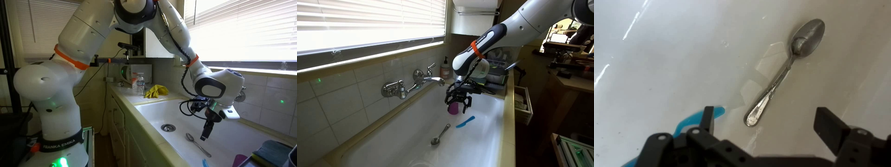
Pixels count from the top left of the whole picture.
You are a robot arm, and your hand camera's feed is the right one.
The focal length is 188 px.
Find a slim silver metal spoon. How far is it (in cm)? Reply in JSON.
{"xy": [780, 78], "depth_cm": 30.2}
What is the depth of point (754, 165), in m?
0.079
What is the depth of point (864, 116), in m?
0.302
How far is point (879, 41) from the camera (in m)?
0.328
